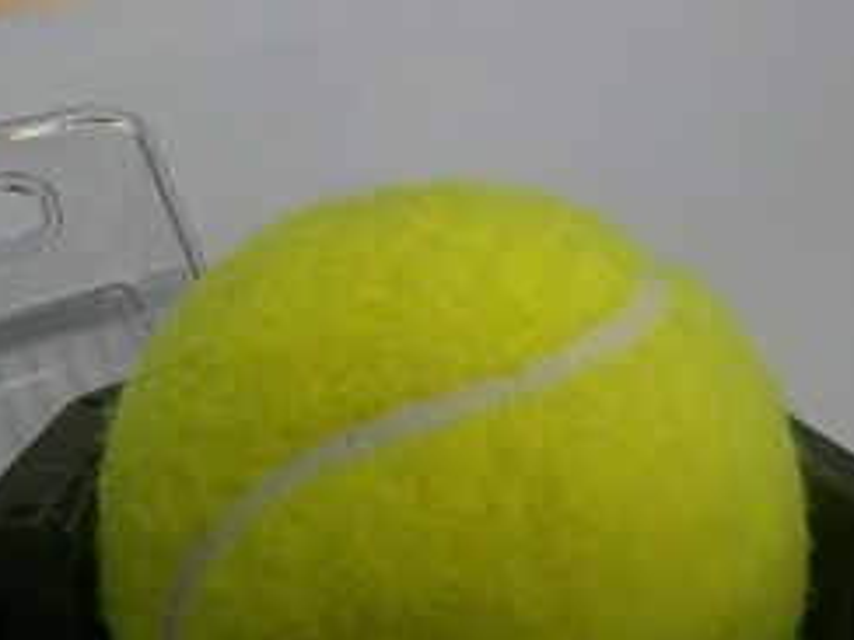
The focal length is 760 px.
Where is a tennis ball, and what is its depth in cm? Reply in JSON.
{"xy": [456, 515], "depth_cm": 5.5}
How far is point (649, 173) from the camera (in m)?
0.290
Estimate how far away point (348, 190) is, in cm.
26.2
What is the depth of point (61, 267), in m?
0.231
